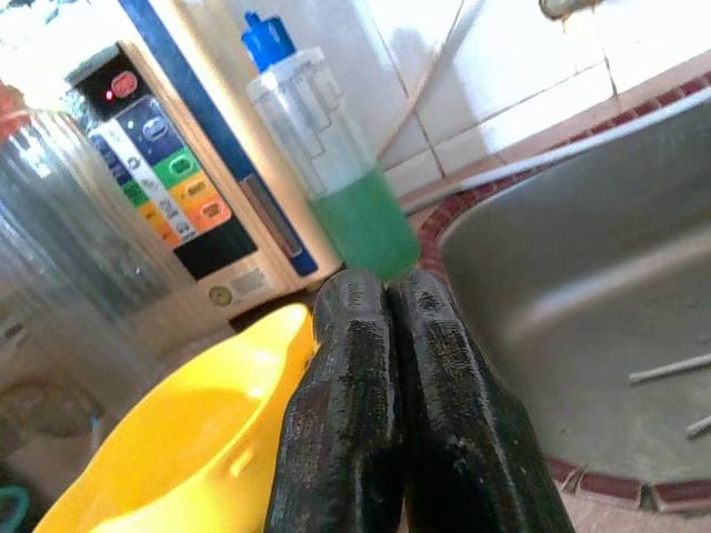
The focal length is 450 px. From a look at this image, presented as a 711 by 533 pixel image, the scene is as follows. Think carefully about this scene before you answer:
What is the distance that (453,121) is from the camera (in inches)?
18.21

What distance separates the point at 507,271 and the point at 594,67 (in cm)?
22.6

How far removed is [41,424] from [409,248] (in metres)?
0.26

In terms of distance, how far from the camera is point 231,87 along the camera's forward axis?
0.967 ft

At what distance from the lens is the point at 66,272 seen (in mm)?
255

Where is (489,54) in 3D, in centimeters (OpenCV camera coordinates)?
(13.1, -20.9, 43.6)

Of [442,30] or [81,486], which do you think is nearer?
[81,486]

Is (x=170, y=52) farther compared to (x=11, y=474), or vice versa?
(x=170, y=52)

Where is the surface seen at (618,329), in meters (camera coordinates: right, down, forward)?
(0.233, 0.056, 0.392)

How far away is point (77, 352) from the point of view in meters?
0.26

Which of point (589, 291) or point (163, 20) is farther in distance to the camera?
point (589, 291)

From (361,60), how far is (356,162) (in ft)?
0.63

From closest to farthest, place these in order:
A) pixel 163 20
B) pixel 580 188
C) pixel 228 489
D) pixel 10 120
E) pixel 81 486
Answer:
pixel 228 489, pixel 81 486, pixel 10 120, pixel 163 20, pixel 580 188

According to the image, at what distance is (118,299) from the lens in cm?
27.2

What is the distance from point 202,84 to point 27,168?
0.372ft

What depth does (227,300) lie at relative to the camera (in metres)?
0.36

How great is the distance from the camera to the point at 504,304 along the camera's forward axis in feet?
1.35

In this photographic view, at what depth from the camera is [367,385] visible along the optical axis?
6.2 centimetres

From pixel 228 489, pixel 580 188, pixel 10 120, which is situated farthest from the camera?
pixel 580 188

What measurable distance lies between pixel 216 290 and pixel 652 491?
11.94 inches

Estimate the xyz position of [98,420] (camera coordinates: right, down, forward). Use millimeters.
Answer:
(-161, 96, 274)

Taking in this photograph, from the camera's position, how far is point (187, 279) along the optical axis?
0.32 meters

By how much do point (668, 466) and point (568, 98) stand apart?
0.34 m
